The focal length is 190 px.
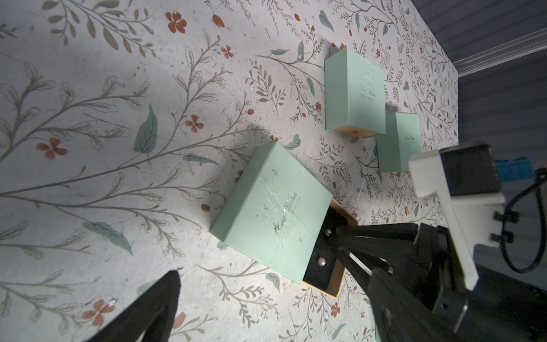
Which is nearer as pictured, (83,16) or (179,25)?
(83,16)

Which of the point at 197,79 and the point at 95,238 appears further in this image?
the point at 197,79

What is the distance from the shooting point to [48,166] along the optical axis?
115 millimetres

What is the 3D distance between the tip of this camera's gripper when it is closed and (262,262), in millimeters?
64

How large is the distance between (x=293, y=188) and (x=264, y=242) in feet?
0.167

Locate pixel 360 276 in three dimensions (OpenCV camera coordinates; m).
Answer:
(0.081, 0.091, 0.177)

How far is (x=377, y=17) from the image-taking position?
1.155ft

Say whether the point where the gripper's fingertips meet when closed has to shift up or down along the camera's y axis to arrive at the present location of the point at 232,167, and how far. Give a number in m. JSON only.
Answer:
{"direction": "up", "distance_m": 0.054}

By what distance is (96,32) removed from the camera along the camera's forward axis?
13.0 centimetres

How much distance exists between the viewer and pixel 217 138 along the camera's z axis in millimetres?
174

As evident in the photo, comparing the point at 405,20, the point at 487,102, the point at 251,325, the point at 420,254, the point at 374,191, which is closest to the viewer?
the point at 420,254

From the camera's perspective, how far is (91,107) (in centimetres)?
12.7

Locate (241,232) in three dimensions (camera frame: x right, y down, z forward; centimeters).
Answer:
(-2.4, 4.4, 14.6)

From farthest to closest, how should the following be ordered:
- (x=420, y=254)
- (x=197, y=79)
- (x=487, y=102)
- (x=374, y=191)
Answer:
(x=487, y=102), (x=374, y=191), (x=197, y=79), (x=420, y=254)

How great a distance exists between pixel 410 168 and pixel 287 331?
0.200 metres

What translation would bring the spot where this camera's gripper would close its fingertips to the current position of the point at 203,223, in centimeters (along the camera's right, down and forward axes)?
(-6.0, -0.8, 7.0)

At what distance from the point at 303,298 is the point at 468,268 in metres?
0.159

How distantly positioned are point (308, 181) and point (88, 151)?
169 millimetres

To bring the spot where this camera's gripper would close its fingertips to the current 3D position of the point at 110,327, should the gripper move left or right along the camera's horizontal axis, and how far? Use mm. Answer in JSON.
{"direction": "left", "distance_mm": 53}

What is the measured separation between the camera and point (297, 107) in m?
0.231

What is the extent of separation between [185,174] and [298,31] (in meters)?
0.210

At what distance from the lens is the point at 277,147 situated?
0.555 feet

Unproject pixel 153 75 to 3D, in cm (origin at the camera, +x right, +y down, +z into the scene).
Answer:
(-9.2, -6.9, 14.8)

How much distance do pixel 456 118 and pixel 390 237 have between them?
2.244 ft

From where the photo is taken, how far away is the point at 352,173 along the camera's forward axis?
0.290 m

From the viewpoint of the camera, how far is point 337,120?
241 mm
